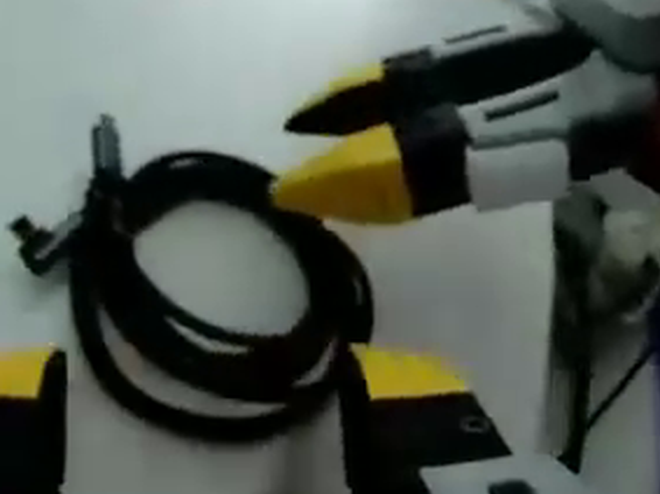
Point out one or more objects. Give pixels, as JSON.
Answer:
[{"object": "coiled black cable", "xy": [122, 325]}]

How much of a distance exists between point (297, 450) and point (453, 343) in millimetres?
103

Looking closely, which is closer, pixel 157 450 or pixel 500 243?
pixel 157 450

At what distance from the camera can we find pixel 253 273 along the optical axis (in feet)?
0.601

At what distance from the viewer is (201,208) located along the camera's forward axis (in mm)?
184

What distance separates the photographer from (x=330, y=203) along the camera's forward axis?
0.159m

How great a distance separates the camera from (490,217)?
322 millimetres

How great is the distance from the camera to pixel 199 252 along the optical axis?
0.173m

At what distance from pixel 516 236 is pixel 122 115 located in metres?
0.267

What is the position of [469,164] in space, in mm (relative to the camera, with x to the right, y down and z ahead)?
(43, -23, 145)

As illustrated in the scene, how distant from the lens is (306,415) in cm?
16.1

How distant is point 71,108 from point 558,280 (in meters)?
1.795

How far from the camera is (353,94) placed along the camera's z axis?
0.187 meters

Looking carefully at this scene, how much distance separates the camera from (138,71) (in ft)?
0.670

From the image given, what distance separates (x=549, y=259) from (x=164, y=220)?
0.286 metres

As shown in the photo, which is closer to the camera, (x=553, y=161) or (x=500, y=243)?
(x=553, y=161)

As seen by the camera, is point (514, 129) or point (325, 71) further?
point (325, 71)

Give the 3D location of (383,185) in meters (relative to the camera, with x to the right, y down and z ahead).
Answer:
(0.017, -0.019, 0.153)
